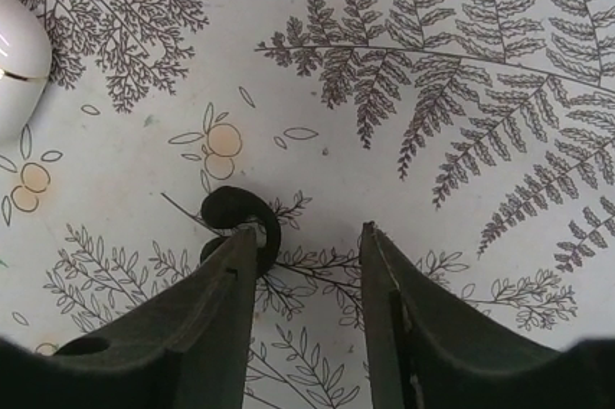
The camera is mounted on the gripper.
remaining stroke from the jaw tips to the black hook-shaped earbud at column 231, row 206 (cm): 1.5
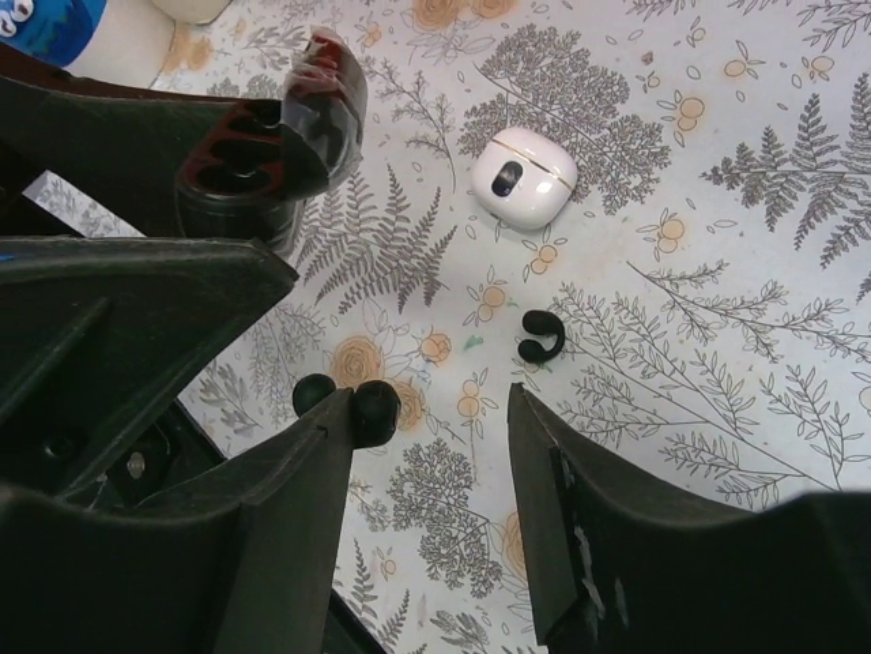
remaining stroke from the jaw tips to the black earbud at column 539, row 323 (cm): 9.4
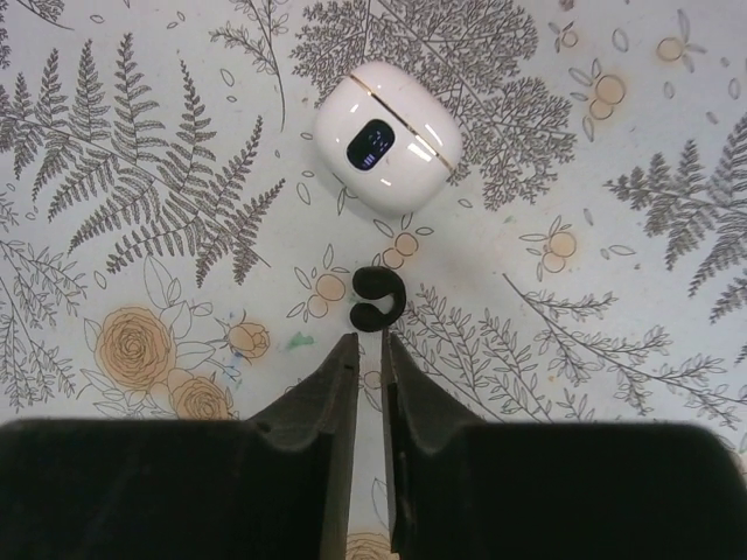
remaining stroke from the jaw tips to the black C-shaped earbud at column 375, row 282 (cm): 4.0
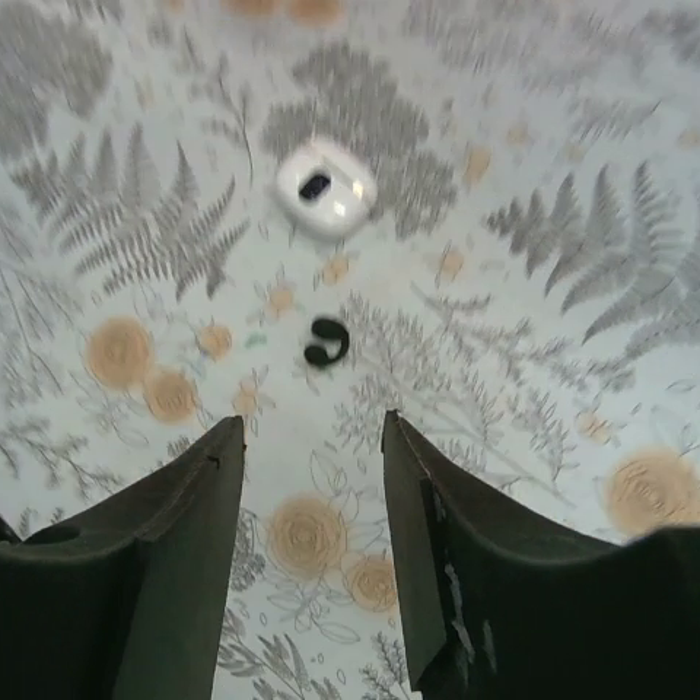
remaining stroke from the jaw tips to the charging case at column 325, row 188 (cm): 17.7
